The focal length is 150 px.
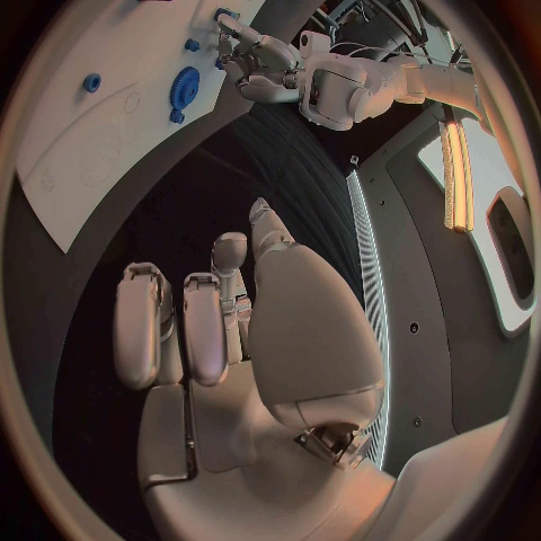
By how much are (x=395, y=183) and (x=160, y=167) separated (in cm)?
256.2

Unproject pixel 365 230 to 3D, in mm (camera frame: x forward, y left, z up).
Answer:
(1720, -1305, 416)

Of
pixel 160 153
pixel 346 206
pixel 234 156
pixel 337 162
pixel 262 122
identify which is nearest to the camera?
pixel 160 153

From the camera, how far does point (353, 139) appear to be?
2.15m

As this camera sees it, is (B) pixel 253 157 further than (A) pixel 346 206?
No

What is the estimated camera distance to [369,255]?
155.3cm

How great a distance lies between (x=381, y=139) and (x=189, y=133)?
331.8 centimetres

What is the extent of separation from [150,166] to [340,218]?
1.77 meters

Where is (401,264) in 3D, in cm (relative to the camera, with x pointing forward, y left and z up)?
(119.3, -139.0, 4.8)

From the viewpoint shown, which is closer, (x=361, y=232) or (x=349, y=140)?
(x=361, y=232)

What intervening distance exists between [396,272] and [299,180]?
1221 mm

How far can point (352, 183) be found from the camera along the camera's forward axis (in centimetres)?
231.6

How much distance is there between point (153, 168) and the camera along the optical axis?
0.752 feet

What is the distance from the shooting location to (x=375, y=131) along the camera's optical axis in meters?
1.90

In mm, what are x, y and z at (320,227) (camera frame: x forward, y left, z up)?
(1196, -452, 286)

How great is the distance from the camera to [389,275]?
1.27m

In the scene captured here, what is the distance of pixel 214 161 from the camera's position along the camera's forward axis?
694mm

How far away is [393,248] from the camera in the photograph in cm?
132.4

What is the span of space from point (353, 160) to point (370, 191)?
2.732 feet

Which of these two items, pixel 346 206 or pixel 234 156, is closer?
pixel 234 156

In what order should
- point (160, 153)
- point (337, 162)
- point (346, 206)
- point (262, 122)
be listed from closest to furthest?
point (160, 153), point (262, 122), point (346, 206), point (337, 162)

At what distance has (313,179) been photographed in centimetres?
142.6

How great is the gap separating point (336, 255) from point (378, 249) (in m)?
0.76
